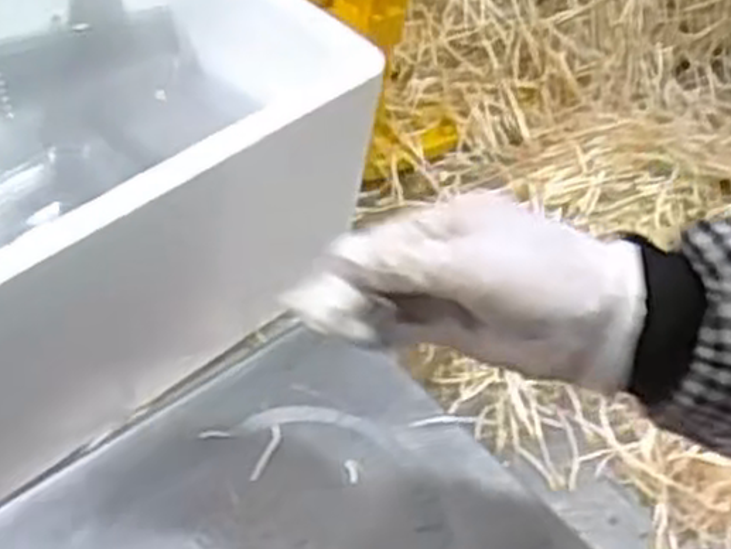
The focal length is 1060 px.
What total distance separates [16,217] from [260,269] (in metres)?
0.172

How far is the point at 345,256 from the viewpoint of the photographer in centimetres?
43.1

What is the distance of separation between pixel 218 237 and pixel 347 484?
186 millimetres

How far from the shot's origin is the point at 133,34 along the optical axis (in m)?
0.793

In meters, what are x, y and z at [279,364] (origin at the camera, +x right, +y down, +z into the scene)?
(-0.053, 0.054, 0.624)

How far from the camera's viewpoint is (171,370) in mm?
721

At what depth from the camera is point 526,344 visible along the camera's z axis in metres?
0.436

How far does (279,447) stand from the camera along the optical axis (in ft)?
1.923

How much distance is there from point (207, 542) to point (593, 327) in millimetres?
238

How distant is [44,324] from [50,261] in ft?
0.182

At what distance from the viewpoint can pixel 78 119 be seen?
30.04 inches

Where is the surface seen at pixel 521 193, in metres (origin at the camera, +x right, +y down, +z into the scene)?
(0.123, -0.065, 0.893)

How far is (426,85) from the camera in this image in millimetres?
972

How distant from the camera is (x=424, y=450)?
0.601 metres

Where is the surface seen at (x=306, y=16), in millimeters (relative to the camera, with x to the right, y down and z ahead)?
(-43, -174, 726)

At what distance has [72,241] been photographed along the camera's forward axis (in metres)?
0.548

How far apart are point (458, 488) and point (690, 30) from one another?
635 millimetres

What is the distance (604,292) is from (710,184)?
56.8 cm
